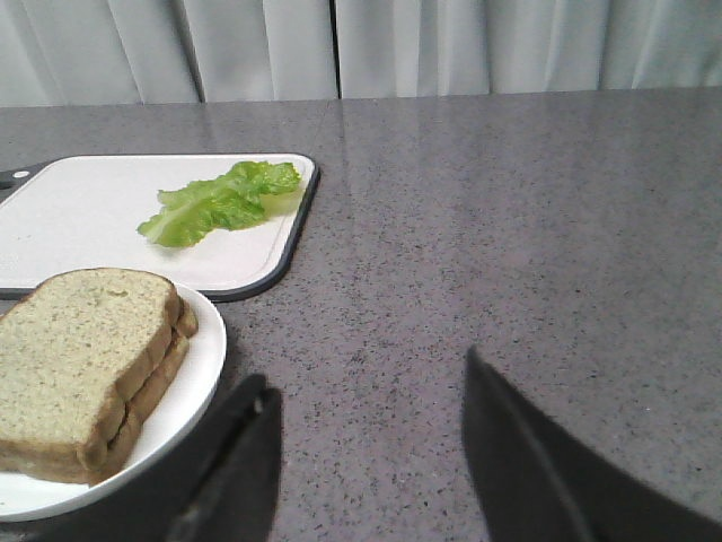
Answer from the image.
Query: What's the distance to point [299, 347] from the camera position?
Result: Roughly 0.371 metres.
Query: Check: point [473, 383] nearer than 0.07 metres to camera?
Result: no
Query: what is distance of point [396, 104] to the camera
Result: Point [396, 104] sits about 0.726 metres away.
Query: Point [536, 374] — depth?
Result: Depth: 0.340 metres.
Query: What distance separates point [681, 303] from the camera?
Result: I'd say 0.383 metres.
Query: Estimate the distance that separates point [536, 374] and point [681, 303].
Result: Somewhere around 0.127 metres.
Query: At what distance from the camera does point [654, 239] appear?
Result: 0.445 metres.
